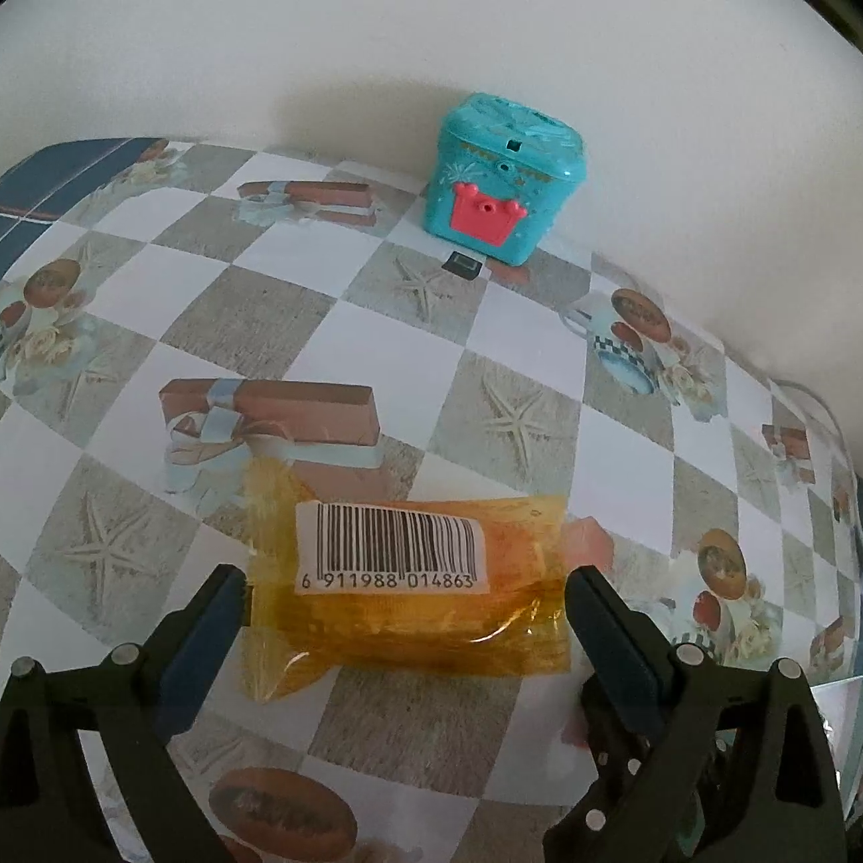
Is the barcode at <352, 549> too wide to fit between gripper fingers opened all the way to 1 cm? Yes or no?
Yes
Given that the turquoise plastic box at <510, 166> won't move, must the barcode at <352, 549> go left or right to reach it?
Right
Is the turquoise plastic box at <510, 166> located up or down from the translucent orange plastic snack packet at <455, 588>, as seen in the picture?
Up
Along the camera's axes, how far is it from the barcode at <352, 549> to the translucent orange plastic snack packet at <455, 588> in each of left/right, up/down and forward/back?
2.8 cm to the right, 1.1 cm down, 0.1 cm forward
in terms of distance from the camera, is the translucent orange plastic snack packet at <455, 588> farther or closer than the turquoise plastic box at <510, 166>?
Closer
